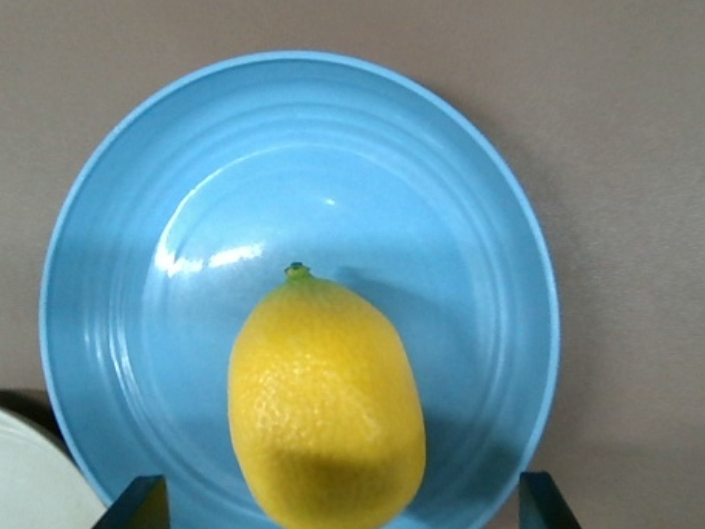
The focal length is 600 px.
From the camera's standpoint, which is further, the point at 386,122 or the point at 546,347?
the point at 386,122

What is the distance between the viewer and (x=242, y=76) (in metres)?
0.22

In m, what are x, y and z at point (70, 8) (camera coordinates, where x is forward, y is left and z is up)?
(0.269, 0.124, 0.113)

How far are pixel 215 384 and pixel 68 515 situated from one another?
0.09 meters

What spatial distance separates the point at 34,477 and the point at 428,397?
0.18 metres

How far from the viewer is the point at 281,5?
0.24 metres

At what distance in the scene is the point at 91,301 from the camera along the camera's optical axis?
9.68 inches

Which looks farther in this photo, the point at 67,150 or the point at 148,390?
the point at 67,150

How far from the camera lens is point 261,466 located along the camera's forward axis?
17.7 centimetres

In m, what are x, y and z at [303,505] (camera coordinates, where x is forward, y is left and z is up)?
(0.175, 0.014, -0.070)

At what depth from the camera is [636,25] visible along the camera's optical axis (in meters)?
0.21

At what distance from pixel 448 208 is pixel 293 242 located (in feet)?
0.20

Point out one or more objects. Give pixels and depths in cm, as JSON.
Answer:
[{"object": "round blue plate", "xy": [121, 264], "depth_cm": 24.8}, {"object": "smooth oval yellow lemon", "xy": [327, 412], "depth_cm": 17.2}]

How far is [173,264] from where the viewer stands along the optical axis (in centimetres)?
24.9

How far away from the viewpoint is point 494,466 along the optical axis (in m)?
0.20

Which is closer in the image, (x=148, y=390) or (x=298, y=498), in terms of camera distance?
(x=298, y=498)

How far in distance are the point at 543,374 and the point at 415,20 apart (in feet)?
0.46

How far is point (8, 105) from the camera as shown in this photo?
277 millimetres
